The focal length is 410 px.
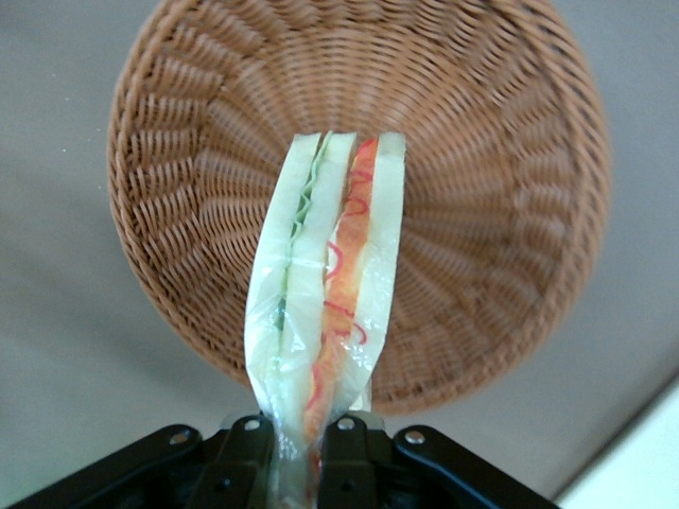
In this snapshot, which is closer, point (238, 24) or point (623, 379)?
point (238, 24)

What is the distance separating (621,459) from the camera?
333 mm

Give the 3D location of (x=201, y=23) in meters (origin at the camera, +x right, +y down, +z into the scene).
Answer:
(-0.079, -0.131, 0.227)

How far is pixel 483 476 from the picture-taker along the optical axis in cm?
9.4

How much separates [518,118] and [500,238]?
7.6cm

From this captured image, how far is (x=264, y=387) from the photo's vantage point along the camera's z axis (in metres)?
0.126

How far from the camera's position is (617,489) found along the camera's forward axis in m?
0.344

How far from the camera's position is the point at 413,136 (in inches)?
10.13

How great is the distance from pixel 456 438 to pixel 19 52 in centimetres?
44.9

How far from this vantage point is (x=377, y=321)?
0.443 feet

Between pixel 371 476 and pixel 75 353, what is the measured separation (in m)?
0.396

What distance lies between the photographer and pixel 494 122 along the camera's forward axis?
249mm

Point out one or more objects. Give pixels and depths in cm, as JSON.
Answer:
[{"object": "sandwich", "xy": [325, 319], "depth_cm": 13.4}]

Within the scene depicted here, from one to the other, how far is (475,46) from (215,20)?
0.145 m

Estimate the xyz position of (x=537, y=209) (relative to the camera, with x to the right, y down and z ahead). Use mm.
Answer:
(117, -30, 246)

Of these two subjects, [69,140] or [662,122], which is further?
[69,140]

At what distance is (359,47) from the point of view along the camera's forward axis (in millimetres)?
246

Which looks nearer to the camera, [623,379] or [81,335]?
[623,379]
